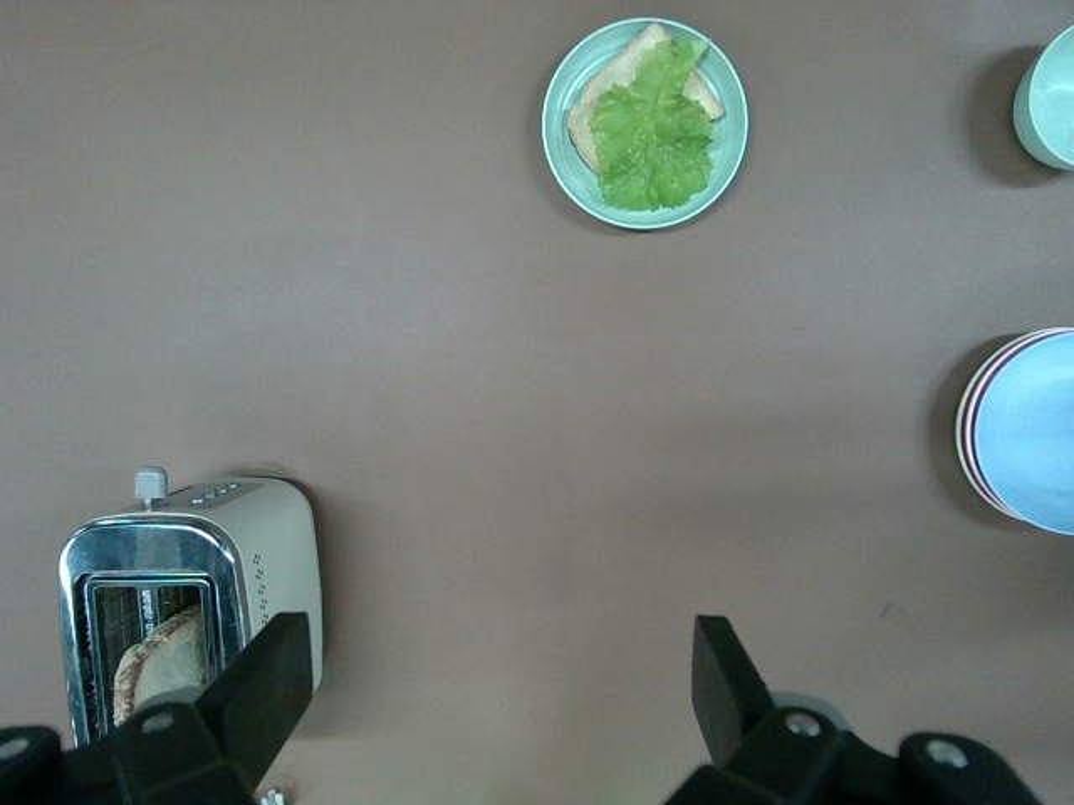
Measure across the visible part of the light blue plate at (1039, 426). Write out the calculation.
Real span ≈ 16.7 cm
Edges: (1024, 349), (1024, 519)
Span in pixels = 519 - 349 = 170 px
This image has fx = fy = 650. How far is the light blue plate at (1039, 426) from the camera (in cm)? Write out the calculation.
Depth = focal length · real span / span in pixels = 650 · 16.7 / 170 = 63.9 cm
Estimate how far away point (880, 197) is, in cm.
65.0
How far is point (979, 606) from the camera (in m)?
0.69
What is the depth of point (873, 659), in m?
0.69
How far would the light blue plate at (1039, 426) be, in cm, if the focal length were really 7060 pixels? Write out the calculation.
Depth = focal length · real span / span in pixels = 7060 · 16.7 / 170 = 693.5 cm
